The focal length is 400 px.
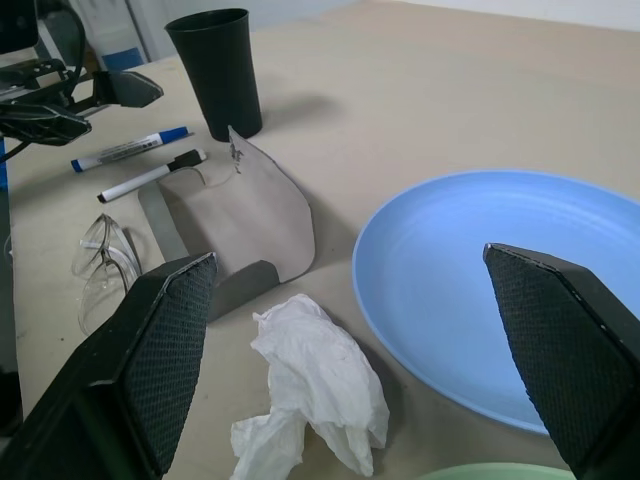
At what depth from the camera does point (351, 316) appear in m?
0.24

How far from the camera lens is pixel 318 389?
171 millimetres

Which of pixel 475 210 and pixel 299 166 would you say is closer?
pixel 475 210

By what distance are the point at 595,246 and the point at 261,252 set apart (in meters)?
0.22

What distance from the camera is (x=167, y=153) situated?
0.44 m

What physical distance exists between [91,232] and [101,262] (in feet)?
0.16

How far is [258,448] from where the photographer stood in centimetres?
16.2

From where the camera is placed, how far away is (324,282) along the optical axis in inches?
10.46

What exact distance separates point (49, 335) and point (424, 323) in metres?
0.24

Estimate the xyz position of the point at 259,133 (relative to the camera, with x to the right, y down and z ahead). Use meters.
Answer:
(-0.064, -0.119, 0.452)

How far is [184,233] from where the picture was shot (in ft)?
1.06

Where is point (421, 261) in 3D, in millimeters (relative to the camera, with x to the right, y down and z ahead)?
(69, 15, 259)

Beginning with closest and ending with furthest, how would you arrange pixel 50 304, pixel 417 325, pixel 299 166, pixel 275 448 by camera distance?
pixel 275 448 → pixel 417 325 → pixel 50 304 → pixel 299 166

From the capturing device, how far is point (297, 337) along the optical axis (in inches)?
7.89

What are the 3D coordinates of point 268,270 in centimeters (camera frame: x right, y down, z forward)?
(-3.0, 2.1, 25.3)

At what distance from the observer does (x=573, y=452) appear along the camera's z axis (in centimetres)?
6.9

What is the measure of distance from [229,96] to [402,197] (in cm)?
22.9

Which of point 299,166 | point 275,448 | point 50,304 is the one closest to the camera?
point 275,448

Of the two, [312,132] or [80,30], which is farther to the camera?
[312,132]

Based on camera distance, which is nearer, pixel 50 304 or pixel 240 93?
pixel 50 304

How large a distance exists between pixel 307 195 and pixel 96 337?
11.27 inches

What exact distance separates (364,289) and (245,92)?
0.28 meters

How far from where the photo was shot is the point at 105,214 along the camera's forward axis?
14.16 inches
